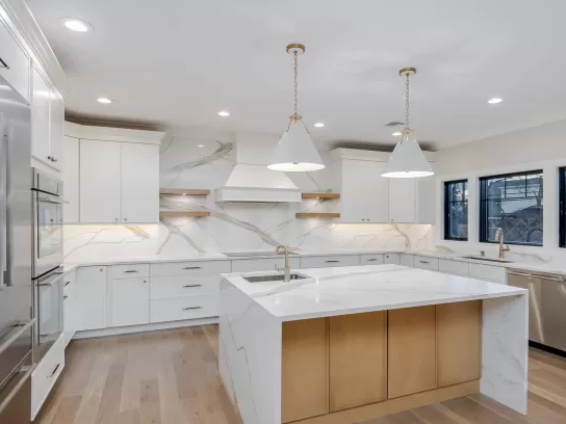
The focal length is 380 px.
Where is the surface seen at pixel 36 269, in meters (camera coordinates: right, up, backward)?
(-1.46, -0.34, -2.30)

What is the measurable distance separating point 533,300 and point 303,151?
10.1ft

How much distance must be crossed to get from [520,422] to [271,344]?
1.82 m

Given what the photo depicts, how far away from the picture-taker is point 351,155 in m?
5.46

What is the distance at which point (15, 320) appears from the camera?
181cm

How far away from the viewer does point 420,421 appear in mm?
2468

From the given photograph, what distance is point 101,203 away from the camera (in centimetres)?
437

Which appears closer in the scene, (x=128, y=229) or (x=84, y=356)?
(x=84, y=356)

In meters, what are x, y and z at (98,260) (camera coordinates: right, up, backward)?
(-2.17, -0.57, -4.54)

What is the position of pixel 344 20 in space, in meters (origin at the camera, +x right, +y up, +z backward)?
(0.36, 1.09, -2.19)

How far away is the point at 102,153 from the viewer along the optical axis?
4389 mm

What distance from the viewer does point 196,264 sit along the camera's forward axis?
15.0 ft

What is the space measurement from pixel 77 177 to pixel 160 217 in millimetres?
1049

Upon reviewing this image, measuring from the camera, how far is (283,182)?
508cm

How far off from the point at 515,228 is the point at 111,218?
4.90 metres

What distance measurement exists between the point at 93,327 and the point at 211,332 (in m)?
1.27

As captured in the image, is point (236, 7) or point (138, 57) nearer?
point (236, 7)

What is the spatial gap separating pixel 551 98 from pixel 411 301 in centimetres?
267

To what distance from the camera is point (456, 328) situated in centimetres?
276

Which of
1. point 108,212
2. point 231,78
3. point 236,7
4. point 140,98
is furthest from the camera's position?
point 108,212

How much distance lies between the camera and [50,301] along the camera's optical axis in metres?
2.55

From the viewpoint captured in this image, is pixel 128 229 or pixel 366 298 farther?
pixel 128 229

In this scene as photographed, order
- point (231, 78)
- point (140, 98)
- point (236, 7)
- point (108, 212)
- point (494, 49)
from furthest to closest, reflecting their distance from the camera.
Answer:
point (108, 212) > point (140, 98) > point (231, 78) > point (494, 49) > point (236, 7)
